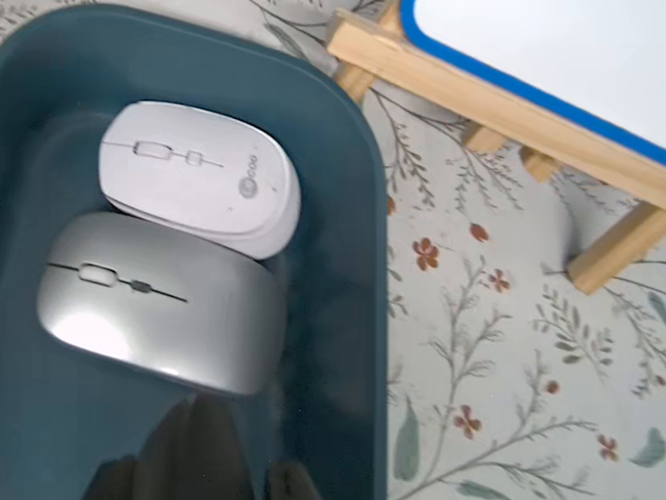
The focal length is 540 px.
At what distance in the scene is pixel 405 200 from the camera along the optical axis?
322 millimetres

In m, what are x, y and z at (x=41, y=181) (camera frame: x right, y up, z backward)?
(-0.134, 0.029, -0.225)

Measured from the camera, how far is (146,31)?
0.669 ft

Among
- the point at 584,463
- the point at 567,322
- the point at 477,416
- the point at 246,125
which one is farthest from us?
the point at 567,322

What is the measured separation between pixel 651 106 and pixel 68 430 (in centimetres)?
26.5

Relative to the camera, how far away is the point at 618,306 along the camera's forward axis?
14.58 inches

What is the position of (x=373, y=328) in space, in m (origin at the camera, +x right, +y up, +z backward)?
(0.012, -0.026, -0.216)

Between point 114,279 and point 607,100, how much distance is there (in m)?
0.211

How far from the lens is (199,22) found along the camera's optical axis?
0.952ft

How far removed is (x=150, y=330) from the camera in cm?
21.2

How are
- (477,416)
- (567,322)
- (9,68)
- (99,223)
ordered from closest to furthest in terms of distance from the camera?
(9,68) < (99,223) < (477,416) < (567,322)

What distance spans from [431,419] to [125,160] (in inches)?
7.44

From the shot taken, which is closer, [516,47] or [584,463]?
[516,47]

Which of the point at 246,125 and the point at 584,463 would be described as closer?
the point at 246,125

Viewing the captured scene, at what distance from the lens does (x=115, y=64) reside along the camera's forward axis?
0.705 ft

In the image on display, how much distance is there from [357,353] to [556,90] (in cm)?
13.0

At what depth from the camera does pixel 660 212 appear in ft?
1.021

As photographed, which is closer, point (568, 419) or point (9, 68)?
point (9, 68)

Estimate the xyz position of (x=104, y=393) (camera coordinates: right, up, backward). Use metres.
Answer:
(-0.097, -0.056, -0.220)

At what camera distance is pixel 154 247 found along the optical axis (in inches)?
8.58

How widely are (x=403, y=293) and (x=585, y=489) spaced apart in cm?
12.6

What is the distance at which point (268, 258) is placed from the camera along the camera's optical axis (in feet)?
0.850

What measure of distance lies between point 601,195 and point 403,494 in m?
0.225
